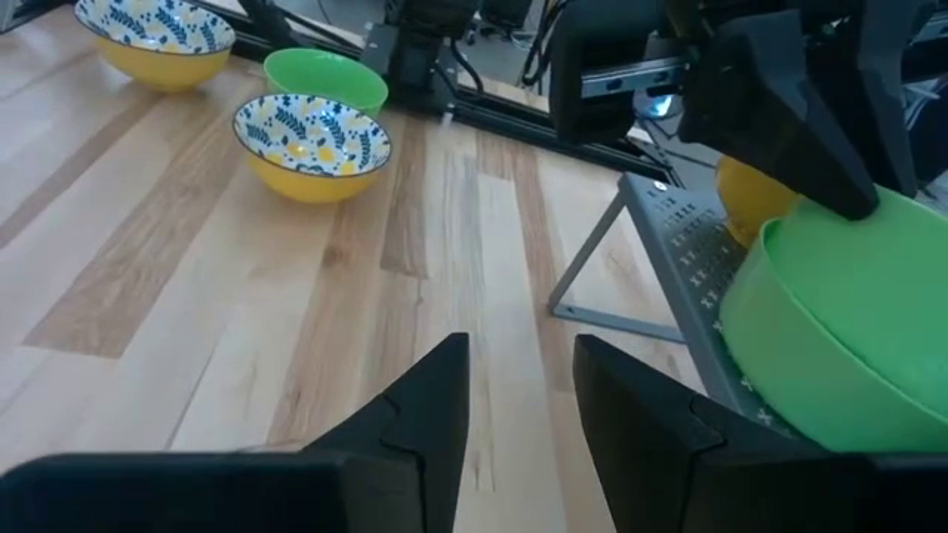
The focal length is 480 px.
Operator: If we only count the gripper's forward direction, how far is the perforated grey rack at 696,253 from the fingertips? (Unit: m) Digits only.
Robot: 0.171
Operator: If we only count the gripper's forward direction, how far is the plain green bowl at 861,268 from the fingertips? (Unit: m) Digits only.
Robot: 0.062
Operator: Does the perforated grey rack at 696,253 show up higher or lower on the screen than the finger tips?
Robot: Higher
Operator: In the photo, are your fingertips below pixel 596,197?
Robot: Yes
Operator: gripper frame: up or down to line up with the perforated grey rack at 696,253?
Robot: down
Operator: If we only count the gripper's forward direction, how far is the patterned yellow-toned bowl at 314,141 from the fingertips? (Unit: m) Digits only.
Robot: 0.351
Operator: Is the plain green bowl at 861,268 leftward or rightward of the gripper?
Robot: right
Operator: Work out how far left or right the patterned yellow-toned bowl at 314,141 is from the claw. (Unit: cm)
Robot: 15.8 left
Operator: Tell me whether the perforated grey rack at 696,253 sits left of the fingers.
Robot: No
